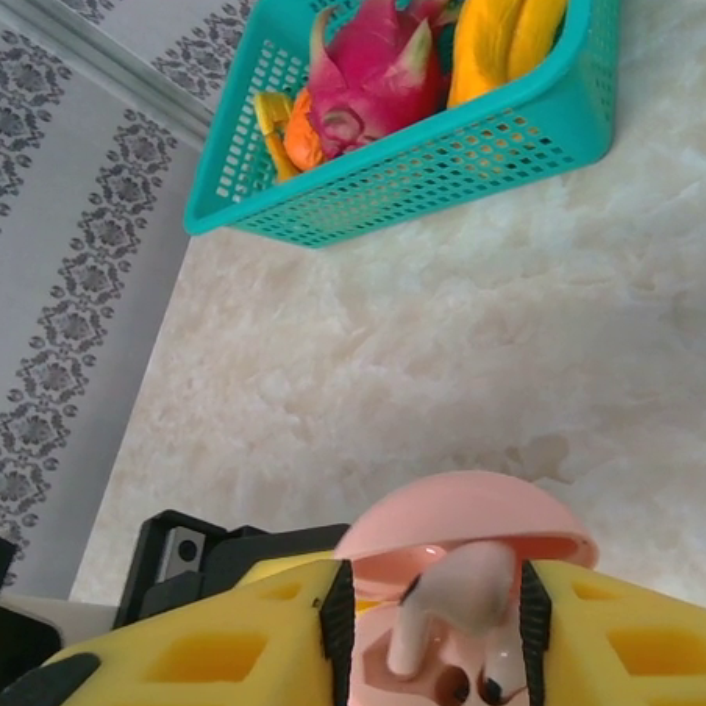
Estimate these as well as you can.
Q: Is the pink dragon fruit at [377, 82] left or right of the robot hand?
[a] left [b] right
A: [a] left
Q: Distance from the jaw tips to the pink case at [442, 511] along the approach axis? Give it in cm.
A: 1.6 centimeters
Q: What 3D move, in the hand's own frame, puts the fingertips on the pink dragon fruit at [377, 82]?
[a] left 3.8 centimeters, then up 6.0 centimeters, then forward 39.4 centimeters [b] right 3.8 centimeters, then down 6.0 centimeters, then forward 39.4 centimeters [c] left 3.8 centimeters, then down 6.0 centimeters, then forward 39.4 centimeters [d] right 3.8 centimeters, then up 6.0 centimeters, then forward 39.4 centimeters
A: [a] left 3.8 centimeters, then up 6.0 centimeters, then forward 39.4 centimeters
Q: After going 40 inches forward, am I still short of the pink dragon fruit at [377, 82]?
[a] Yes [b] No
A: [b] No
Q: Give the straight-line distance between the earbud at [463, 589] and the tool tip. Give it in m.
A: 0.007 meters
